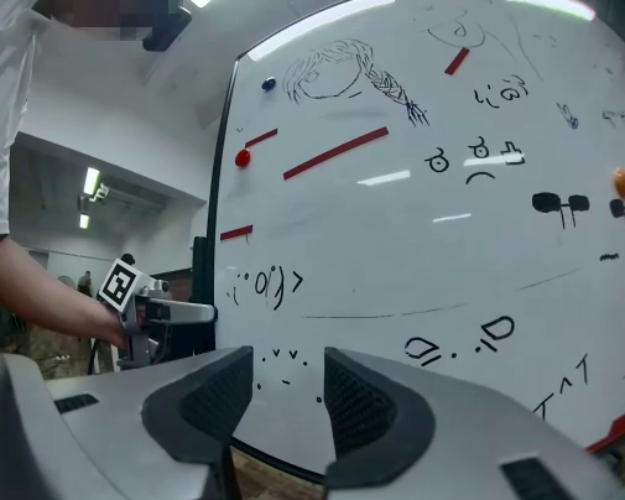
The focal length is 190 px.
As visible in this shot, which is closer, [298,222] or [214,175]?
[298,222]

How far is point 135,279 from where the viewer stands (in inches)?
7.39

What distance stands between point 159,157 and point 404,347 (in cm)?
261.9

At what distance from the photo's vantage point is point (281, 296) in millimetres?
198

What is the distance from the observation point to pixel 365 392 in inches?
2.73

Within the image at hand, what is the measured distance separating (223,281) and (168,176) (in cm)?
234.0

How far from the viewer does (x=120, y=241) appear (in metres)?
2.879

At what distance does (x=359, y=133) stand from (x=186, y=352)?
14.62 inches

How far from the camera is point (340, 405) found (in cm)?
8.5

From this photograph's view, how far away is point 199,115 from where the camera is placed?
1.905 m

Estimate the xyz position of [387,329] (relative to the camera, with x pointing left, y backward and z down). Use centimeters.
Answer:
(-6.6, -15.1, 6.8)

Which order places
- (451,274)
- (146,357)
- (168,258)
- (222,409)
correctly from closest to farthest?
(222,409)
(451,274)
(146,357)
(168,258)

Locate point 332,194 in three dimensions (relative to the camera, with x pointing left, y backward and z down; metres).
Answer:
(-0.021, -0.195, -0.058)

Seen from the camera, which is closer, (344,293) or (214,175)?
(344,293)

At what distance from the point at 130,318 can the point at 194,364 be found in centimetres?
20.8

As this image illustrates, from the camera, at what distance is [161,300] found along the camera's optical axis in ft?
0.662

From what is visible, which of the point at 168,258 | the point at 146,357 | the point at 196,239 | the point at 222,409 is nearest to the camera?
the point at 222,409

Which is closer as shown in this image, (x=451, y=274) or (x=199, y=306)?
(x=451, y=274)

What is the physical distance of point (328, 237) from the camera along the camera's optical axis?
0.188 meters

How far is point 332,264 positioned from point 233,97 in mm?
440

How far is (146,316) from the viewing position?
0.185m

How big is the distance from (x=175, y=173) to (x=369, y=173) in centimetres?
249.9

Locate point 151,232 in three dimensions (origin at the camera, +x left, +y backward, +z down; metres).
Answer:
(3.011, -2.776, -0.371)
